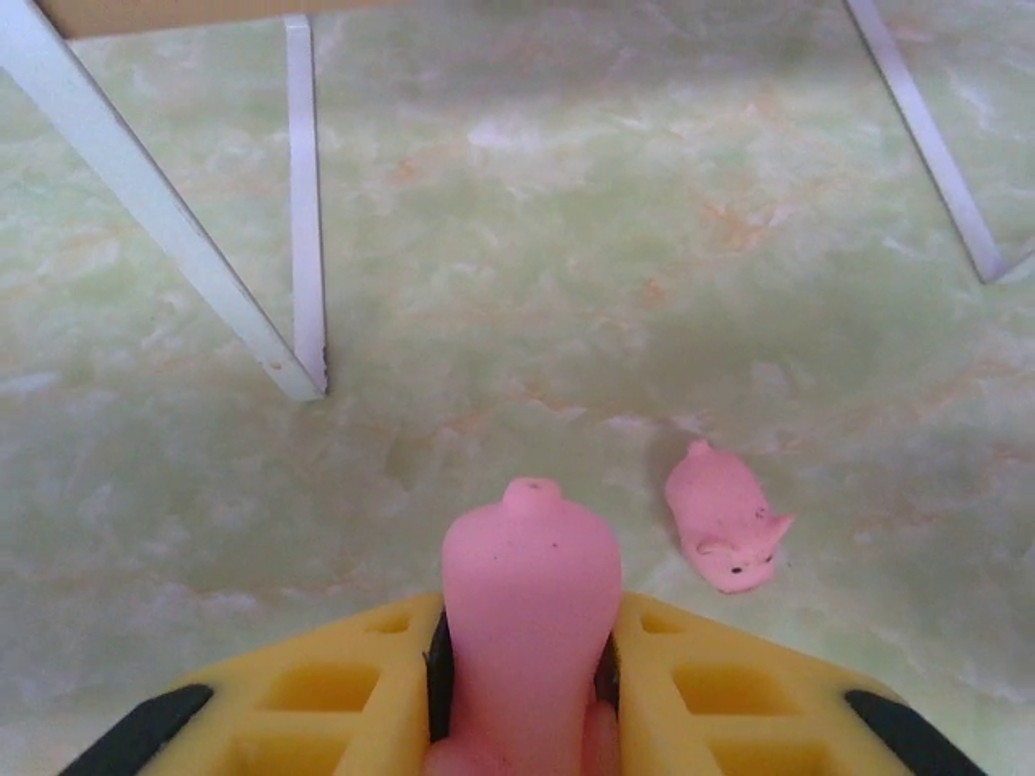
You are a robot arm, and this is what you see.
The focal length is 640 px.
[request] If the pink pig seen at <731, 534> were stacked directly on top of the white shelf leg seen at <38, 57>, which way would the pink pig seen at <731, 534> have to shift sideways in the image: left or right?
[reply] Left.
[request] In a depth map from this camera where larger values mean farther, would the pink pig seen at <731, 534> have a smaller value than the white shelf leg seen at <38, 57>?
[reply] No.
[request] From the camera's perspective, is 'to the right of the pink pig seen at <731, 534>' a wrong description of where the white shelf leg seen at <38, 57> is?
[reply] Yes.
